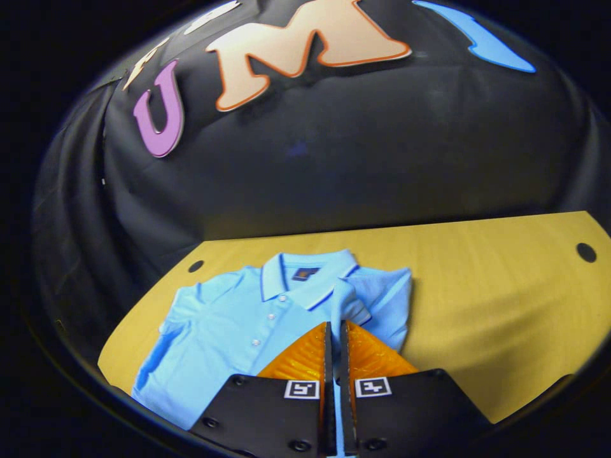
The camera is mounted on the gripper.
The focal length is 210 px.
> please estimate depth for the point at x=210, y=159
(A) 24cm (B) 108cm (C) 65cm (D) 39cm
(D)
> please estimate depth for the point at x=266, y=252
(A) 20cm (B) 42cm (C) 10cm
(B)
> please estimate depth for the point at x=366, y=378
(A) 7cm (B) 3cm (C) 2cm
(A)
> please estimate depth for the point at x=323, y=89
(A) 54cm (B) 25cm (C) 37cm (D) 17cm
(B)
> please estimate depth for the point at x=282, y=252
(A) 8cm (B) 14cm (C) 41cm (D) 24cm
(C)
